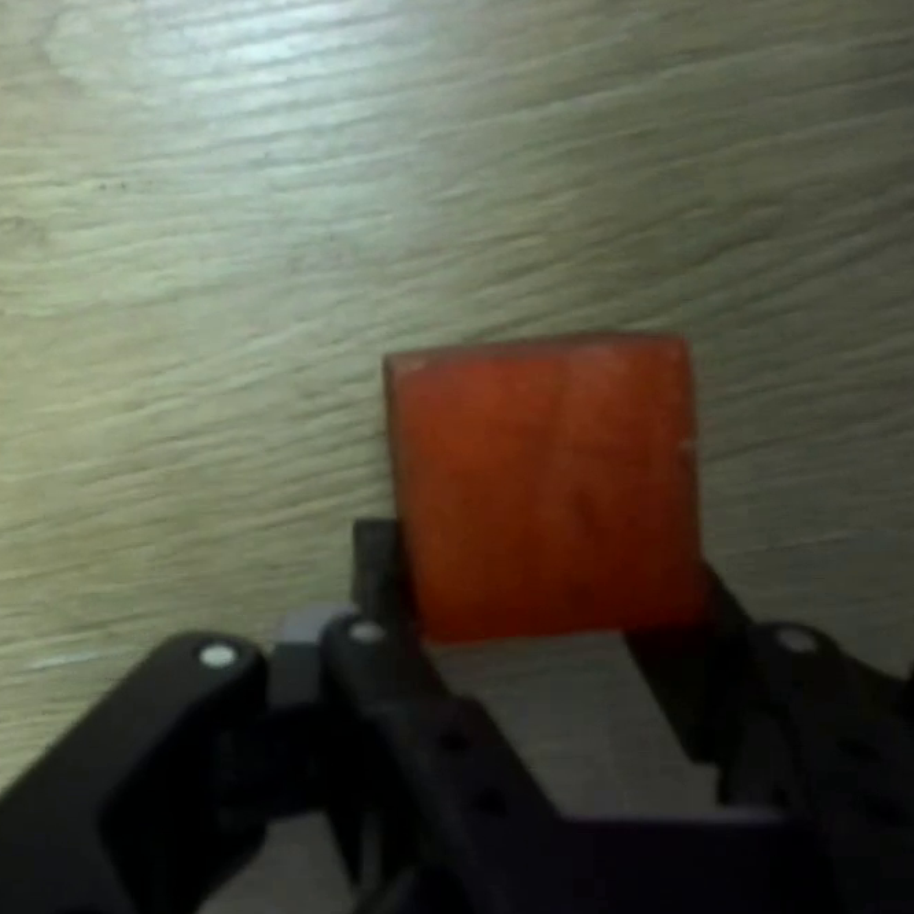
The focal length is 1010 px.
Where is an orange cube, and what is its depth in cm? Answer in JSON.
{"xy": [549, 481], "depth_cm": 13.9}
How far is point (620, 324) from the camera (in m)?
0.18
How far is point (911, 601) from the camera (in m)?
0.20
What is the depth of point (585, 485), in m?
0.14
